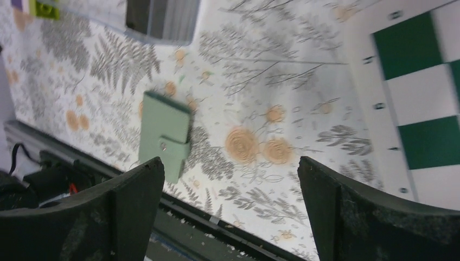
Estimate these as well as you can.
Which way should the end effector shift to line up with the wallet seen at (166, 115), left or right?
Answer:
left
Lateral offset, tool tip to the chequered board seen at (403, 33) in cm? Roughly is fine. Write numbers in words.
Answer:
twelve centimetres to the right
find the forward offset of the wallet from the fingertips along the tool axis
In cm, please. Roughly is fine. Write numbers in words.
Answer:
twelve centimetres
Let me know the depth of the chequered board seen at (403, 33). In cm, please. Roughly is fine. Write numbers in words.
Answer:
seventeen centimetres
